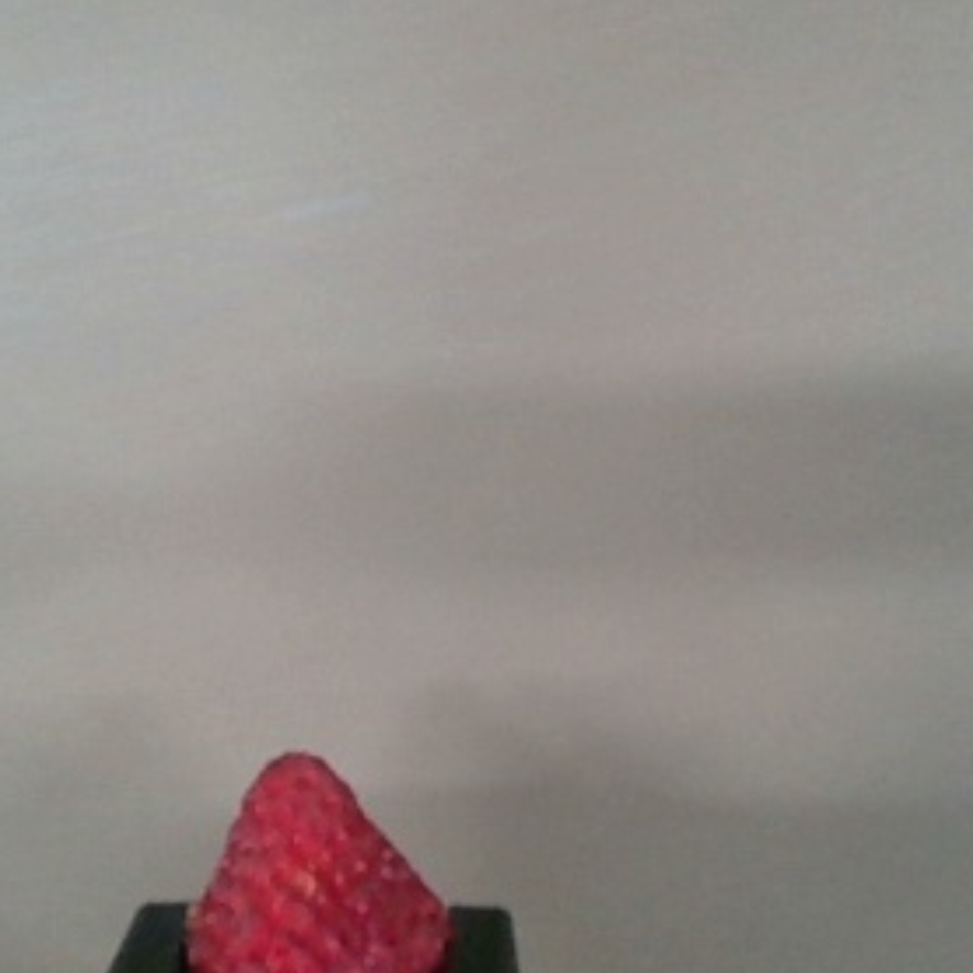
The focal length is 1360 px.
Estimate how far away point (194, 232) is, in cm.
20.4
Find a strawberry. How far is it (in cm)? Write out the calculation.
Pixel: (313, 936)
Edges: (187, 945), (446, 945)
Size in the image = 446 − 187 = 259 px
True size ≈ 2.7 cm
Distance = focal length × true size / size in the image = 1360 × 2.7 / 259 = 14.2 cm
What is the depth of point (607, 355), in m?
0.204
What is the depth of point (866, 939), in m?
0.216
